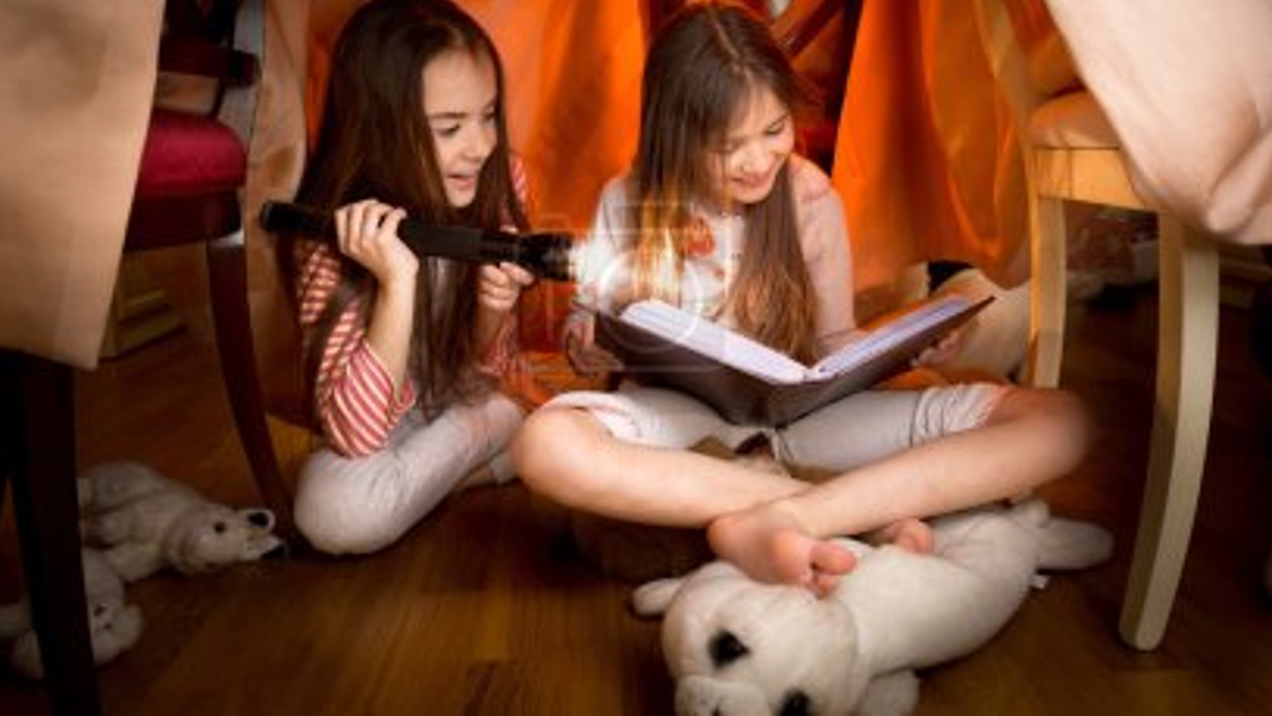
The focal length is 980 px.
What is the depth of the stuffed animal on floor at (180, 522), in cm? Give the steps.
Edge pixels: (83, 538), (272, 512)
Actual span ≈ 17.3 cm
Span in pixels = √((272 - 83)² + (538 - 512)²) = 191 px
Depth = focal length × actual span / span in pixels = 980 × 17.3 / 191 = 88.8 cm
